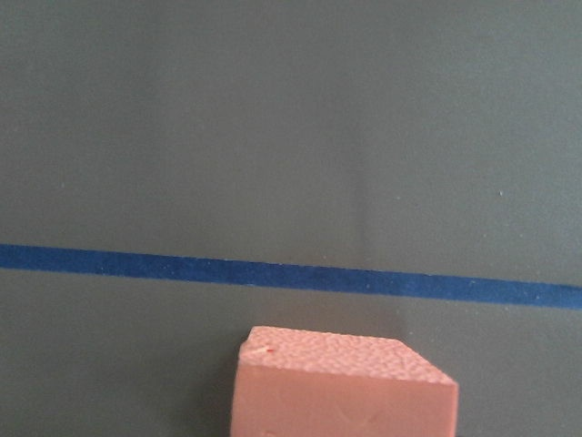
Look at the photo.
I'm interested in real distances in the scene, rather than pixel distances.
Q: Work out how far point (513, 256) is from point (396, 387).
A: 0.091 m.
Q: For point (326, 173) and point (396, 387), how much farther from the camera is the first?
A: 0.060 m.
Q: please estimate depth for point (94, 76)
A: 0.179 m.
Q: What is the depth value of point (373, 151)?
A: 0.178 m.
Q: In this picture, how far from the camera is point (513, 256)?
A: 0.175 m.
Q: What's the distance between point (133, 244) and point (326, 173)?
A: 0.084 m.
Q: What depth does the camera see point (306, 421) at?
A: 0.115 m.
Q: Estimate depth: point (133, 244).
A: 0.172 m.
